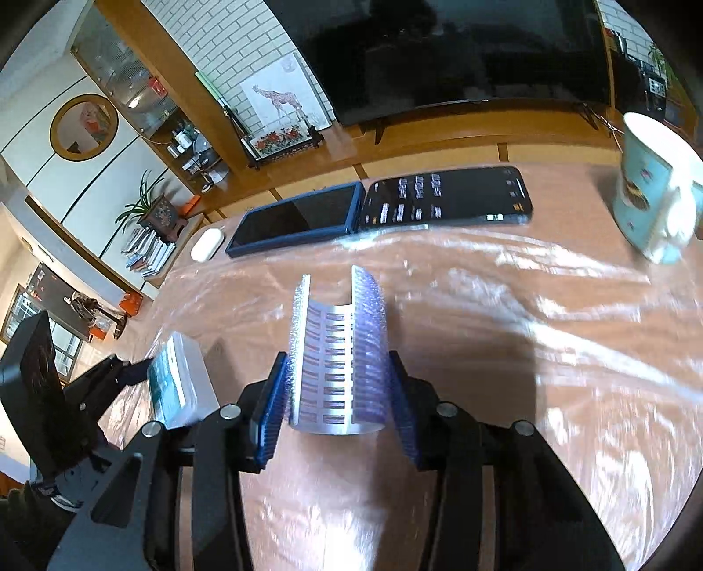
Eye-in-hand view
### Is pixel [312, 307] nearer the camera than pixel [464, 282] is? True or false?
True.

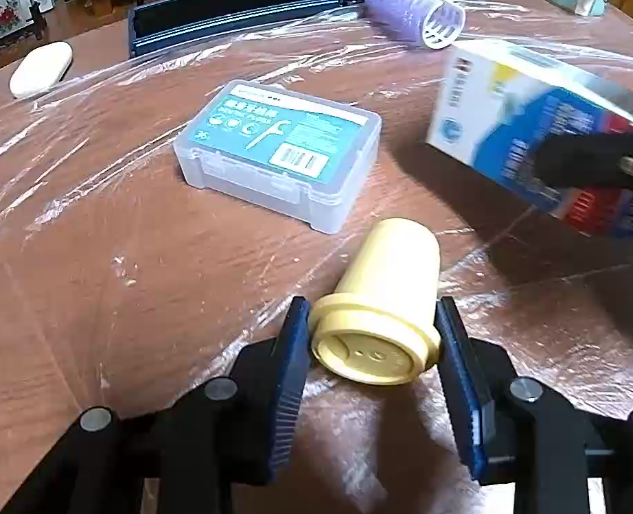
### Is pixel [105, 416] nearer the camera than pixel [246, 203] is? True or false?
True.

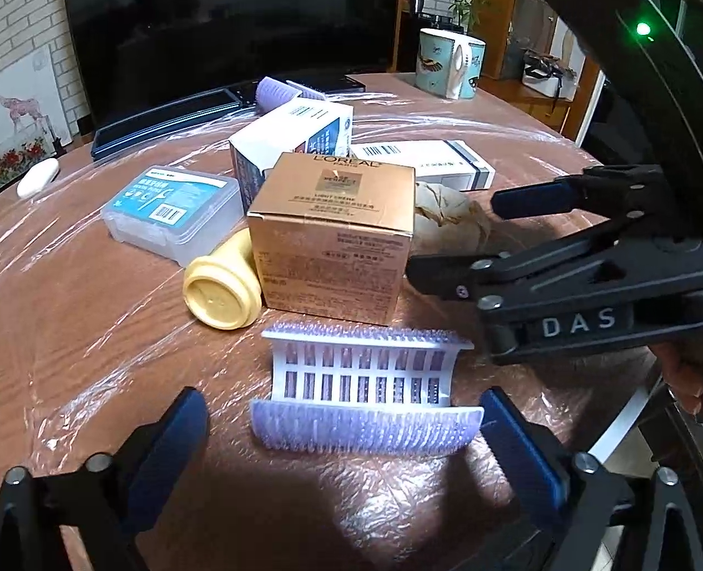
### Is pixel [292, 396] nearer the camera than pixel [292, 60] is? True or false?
True.

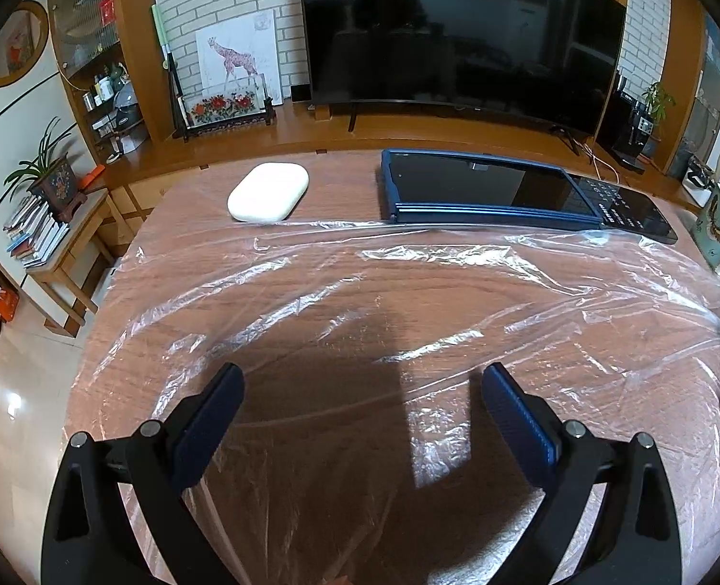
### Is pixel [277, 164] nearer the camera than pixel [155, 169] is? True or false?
True.

